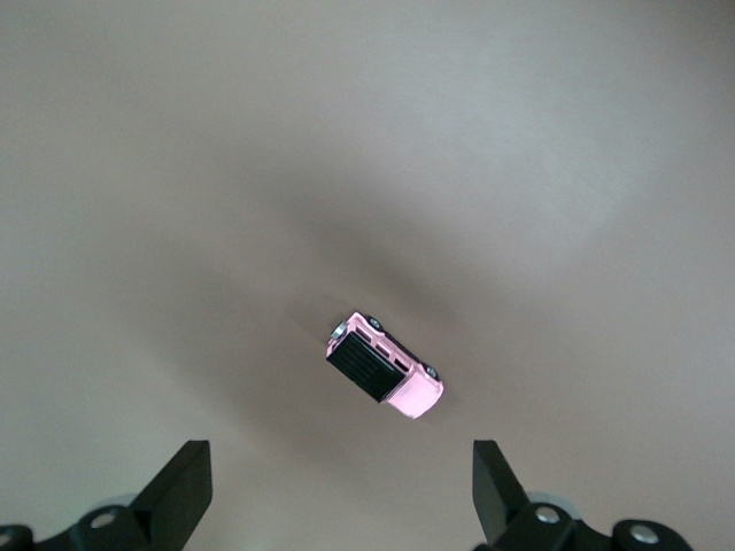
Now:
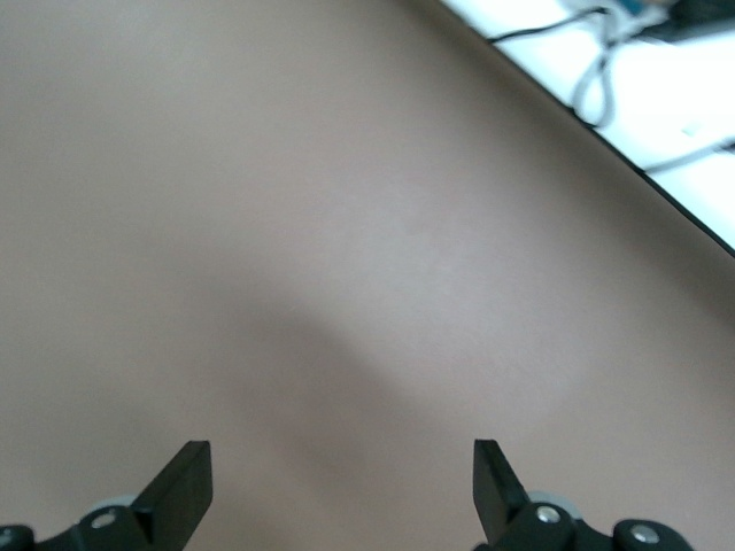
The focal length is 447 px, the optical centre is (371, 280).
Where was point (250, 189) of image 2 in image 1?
[236, 0]
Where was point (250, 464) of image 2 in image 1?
[294, 299]
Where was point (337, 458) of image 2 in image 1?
[377, 283]
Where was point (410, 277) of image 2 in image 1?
[431, 73]
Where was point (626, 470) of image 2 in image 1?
[694, 260]
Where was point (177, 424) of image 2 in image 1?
[218, 269]
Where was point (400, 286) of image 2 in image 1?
[420, 86]
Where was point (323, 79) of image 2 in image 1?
out of view
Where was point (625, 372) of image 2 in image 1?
[698, 149]
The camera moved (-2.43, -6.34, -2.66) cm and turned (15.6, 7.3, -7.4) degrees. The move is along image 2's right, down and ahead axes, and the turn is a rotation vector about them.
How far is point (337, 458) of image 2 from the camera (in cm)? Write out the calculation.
In image 1: (377, 283)
Lens distortion: small
Corrected for the turn = (377, 283) rotated by (-15.6, -7.3, 7.4) degrees = (310, 405)
Parallax in y = 405 - 458 = -53 px
Pixels from centre = 405 - 280 = 125 px
Depth = (focal length * move down - pixels from centre * move ahead) / parallax = (447 * (-6.34) - 125 * (-2.66)) / (-53) = (-2833.98 - (-332.5)) / (-53) = -2501.48 / (-53) = 47.2 cm
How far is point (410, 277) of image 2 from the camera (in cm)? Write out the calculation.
In image 1: (431, 73)
Lens distortion: small
Corrected for the turn = (431, 73) rotated by (-15.6, -7.3, 7.4) degrees = (387, 213)
Parallax in y = 213 - 277 = -64 px
Pixels from centre = 213 - 280 = -67 px
Depth = (focal length * move down - pixels from centre * move ahead) / parallax = (447 * (-6.34) - (-67) * (-2.66)) / (-64) = (-2833.98 - 178.22) / (-64) = -3012.2 / (-64) = 47.1 cm
